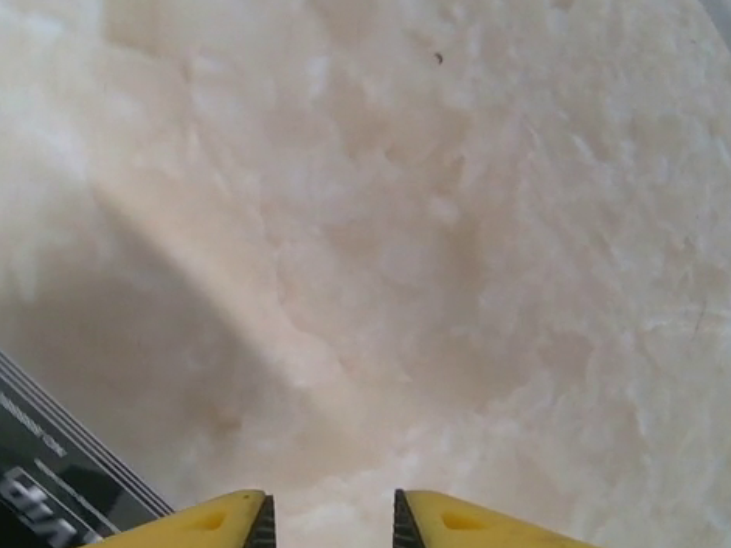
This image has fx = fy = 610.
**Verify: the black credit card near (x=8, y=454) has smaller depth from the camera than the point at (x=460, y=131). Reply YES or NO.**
YES

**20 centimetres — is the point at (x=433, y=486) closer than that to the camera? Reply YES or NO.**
NO

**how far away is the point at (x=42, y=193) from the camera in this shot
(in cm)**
19.3 centimetres from the camera.

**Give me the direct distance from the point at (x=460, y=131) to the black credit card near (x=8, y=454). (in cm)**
It comes to 21.6 centimetres.

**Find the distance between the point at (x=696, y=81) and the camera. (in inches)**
14.3 inches, roughly.

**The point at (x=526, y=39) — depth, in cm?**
Roughly 29.7 centimetres.

